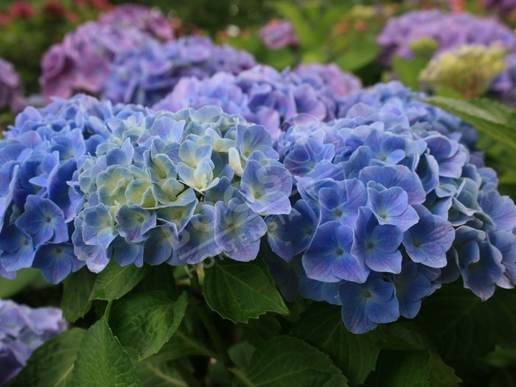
### Give me the range from the camera to the spot at (319,200).
53.9 centimeters.

### In three-dimensional space, how far apart are the lavender flower cluster at (267,94) and the green leaf at (339,341)?
22.9 centimeters.

### Tell me the distance between the camera and the hydrangea stem at (208,319).
60.1 centimeters.

### What's the distance from my viewpoint to the green leaf at (339,341)?
57.3 centimeters.

### The lavender flower cluster at (267,94) is less than 40 centimeters from camera, true?
No.

